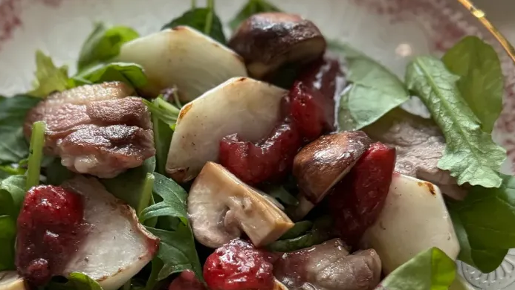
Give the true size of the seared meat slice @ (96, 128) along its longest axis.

4.1 centimeters

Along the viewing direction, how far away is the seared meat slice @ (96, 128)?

40.2 centimeters

